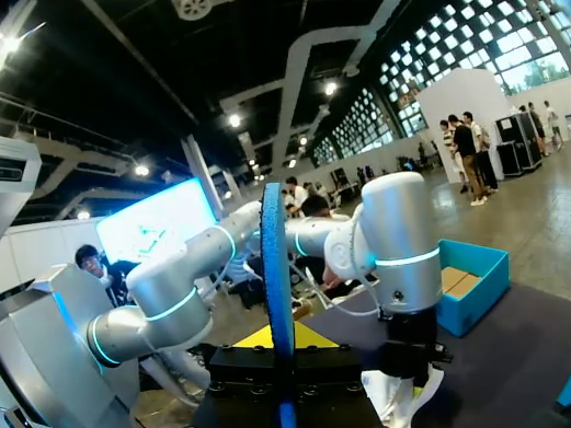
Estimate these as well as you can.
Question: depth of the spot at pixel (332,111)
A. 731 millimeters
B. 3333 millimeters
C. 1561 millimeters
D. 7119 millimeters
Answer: D

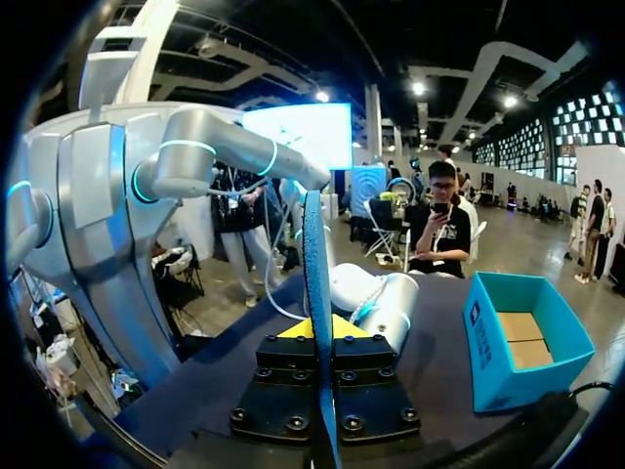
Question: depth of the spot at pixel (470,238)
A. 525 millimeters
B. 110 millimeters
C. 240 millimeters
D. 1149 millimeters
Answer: D

